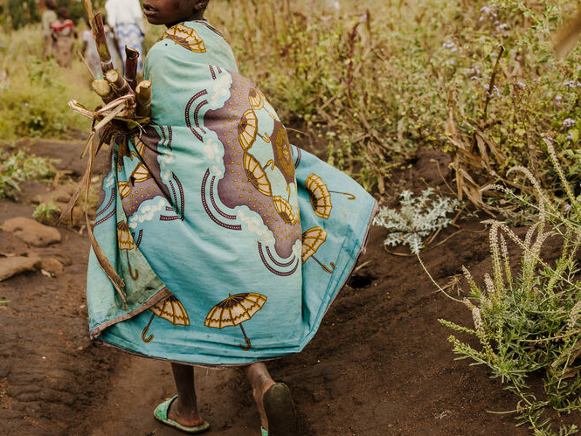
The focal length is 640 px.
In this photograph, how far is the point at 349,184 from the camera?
2.49 meters

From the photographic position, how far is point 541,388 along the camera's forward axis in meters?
2.03

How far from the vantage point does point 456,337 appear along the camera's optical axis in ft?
7.88

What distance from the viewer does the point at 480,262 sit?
2723mm

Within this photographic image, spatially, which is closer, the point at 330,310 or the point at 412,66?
the point at 330,310

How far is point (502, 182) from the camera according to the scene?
297 cm

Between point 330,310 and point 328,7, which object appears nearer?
point 330,310

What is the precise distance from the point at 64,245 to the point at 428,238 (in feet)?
7.18

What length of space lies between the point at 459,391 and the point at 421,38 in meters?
2.86

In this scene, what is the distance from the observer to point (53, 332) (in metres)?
2.94

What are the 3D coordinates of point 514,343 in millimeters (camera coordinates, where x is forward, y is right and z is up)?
(2083, 696, -393)

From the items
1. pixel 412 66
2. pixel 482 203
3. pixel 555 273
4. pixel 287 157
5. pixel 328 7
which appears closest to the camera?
pixel 555 273

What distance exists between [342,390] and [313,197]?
0.77 metres

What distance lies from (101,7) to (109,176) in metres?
14.7

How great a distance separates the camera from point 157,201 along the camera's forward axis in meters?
2.10

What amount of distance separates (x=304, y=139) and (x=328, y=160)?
60 centimetres

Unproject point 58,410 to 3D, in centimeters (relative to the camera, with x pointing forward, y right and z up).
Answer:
(251, -93, -77)

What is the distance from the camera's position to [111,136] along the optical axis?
2.19 m

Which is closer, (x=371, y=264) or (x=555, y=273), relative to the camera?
(x=555, y=273)

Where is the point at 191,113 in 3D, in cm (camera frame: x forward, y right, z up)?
(209, -33, 35)

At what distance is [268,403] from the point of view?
204 centimetres

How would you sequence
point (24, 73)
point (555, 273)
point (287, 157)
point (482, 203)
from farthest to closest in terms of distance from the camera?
1. point (24, 73)
2. point (482, 203)
3. point (287, 157)
4. point (555, 273)

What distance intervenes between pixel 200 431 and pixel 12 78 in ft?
18.8
